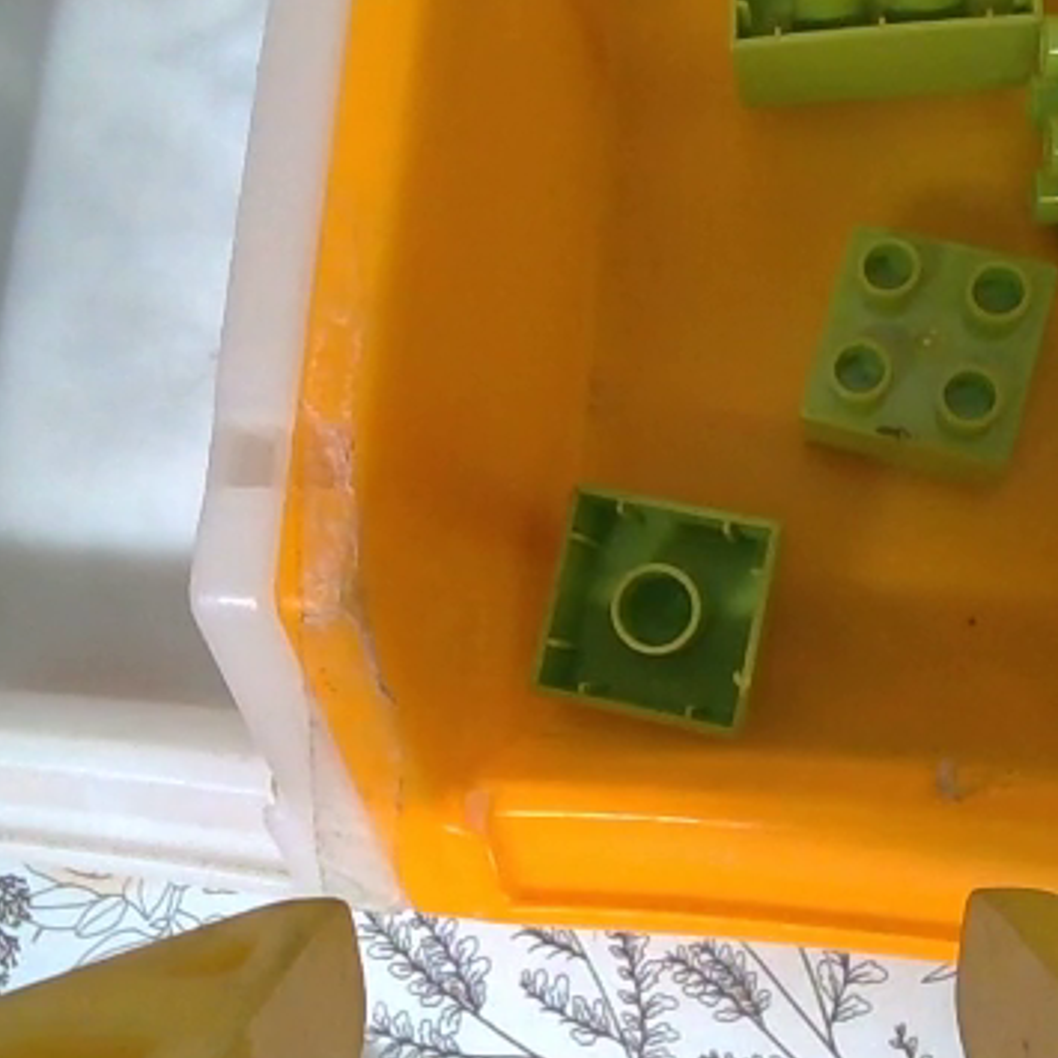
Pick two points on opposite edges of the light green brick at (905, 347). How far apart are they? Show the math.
True size ≈ 3.0 cm
Edges: (827, 328), (1029, 379)
Size in the image = √((1029 - 827)² + (379 - 328)²) = 208 px
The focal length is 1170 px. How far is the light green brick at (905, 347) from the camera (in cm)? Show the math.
Distance = focal length × true size / size in the image = 1170 × 3.0 / 208 = 16.9 cm
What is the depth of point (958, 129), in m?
0.195
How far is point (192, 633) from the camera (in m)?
0.211
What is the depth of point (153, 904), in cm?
20.5
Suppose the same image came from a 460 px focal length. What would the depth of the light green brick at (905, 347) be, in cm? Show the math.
Distance = focal length × true size / size in the image = 460 × 3.0 / 208 = 6.6 cm
